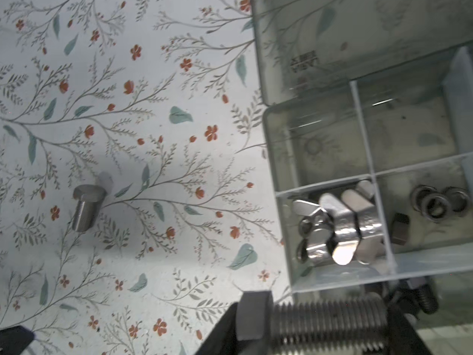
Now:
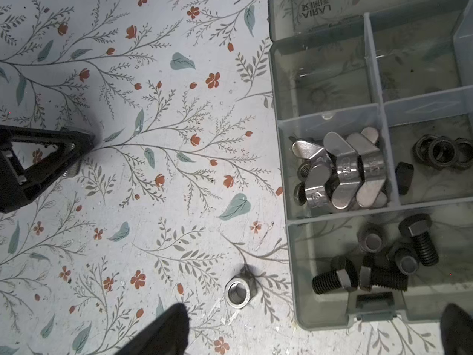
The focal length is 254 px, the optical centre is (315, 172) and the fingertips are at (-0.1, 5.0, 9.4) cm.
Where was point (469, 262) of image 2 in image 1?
[468, 305]
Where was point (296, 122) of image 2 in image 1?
[293, 191]
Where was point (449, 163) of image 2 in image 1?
[443, 216]
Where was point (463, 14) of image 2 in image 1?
[450, 67]
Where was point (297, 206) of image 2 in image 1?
[299, 264]
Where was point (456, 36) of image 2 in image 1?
[445, 83]
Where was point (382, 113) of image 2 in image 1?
[374, 182]
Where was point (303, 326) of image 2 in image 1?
out of view
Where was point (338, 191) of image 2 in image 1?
[339, 248]
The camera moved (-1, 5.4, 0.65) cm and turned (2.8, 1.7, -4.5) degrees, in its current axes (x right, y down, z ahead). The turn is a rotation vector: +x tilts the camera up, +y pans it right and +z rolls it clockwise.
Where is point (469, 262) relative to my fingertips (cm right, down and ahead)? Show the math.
In image 1: (468, 305)
Lens distortion: small
With the camera's turn undone = (468, 305) rotated by (-2.8, -1.7, 4.5) degrees = (451, 330)
Shift in y = 330 - 262 = 68 px
Pixels from centre = 330 - 172 = 158 px
Depth = (focal length * move down - pixels from centre * move ahead) / shift = (254 * 5.4 - 158 * 0.65) / 68 = (1371.6 - 102.7) / 68 = 1268.9 / 68 = 18.7 cm
Right of the camera ~ 11.4 cm
Down from the camera ~ 6.2 cm
From the fingertips = (right, down, depth) - fingertips = (11.4, 6.2, 18.7) - (-0.1, 5.0, 9.4) = (11.5, 1.2, 9.3) cm
If I closed now, would that point be between the fingertips? no
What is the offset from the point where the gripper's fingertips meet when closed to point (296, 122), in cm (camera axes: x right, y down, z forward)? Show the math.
In image 1: (293, 191)
Lens distortion: small
With the camera's turn undone = (293, 191) rotated by (-2.8, -1.7, 4.5) degrees = (283, 202)
Shift in y = 202 - 122 = 80 px
Pixels from centre = 202 - 172 = 30 px
Depth = (focal length * move down - pixels from centre * move ahead) / shift = (254 * 5.4 - 30 * 0.65) / 80 = (1371.6 - 19.5) / 80 = 1352.1 / 80 = 16.9 cm
Right of the camera ~ -1.3 cm
Down from the camera ~ -3.1 cm
From the fingertips = (right, down, depth) - fingertips = (-1.3, -3.1, 16.9) - (-0.1, 5.0, 9.4) = (-1.2, -8.1, 7.5) cm
If I closed now, would that point be between the fingertips? no
